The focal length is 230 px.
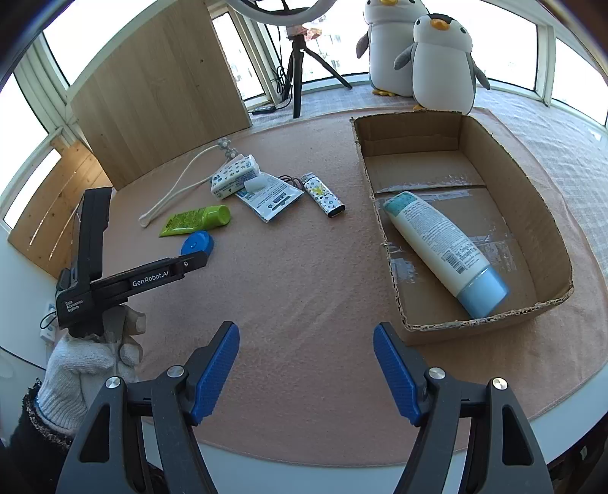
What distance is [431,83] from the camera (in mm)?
262

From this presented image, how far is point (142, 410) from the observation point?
0.057m

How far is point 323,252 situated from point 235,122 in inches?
16.74

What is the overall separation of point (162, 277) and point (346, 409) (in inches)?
7.35

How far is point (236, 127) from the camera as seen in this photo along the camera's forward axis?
467 mm

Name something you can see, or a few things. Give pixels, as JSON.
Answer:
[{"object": "cardboard box", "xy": [509, 167]}]

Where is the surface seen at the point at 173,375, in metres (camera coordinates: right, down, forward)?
(-0.048, 0.041, 0.069)

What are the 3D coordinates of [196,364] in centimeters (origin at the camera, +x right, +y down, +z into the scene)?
(-4.2, 3.9, 7.8)

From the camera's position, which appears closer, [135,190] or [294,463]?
[294,463]

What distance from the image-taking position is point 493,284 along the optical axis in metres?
0.138

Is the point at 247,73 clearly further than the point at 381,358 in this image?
Yes

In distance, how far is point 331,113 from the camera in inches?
15.56

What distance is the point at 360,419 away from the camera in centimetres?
15.3

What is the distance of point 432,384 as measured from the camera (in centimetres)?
6.6

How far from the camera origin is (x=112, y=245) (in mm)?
408

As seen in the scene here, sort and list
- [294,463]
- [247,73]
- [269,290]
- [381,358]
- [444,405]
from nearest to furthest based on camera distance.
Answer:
[444,405] < [381,358] < [294,463] < [269,290] < [247,73]

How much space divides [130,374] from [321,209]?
275 mm

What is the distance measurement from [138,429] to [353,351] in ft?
0.544
